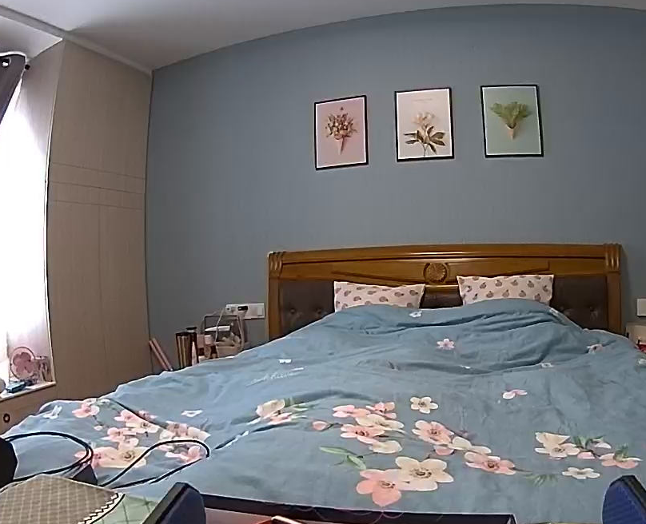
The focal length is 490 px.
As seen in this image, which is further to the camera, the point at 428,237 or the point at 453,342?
the point at 428,237

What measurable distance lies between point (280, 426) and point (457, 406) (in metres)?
0.410

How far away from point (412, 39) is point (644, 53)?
1.263m

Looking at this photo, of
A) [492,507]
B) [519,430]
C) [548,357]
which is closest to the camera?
[492,507]

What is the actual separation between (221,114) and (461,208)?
1.570 m

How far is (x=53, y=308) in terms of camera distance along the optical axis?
2345 millimetres

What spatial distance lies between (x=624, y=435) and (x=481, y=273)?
4.888 ft

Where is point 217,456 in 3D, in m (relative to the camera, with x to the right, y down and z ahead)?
(-0.172, 0.294, 0.712)

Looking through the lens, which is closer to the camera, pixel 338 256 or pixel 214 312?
pixel 338 256

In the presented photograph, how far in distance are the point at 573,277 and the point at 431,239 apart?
732 millimetres

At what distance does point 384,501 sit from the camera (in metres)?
0.556

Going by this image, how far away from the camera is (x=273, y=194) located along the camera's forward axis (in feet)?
9.068

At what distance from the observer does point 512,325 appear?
6.086 ft

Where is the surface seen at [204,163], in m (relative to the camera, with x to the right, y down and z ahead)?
(-0.739, -0.622, 2.949)

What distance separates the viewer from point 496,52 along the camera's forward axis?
7.712 feet

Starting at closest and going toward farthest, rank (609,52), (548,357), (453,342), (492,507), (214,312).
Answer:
(492,507) → (548,357) → (453,342) → (609,52) → (214,312)

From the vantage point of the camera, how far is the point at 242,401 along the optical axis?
1.154m

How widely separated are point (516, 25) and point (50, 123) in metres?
2.543

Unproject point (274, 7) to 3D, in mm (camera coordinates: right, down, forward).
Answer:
(-314, -1430, 2484)

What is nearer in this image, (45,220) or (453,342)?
(453,342)

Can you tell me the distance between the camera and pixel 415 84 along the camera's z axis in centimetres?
250.0

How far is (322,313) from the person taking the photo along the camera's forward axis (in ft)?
8.175

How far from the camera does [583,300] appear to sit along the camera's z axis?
202.9 centimetres
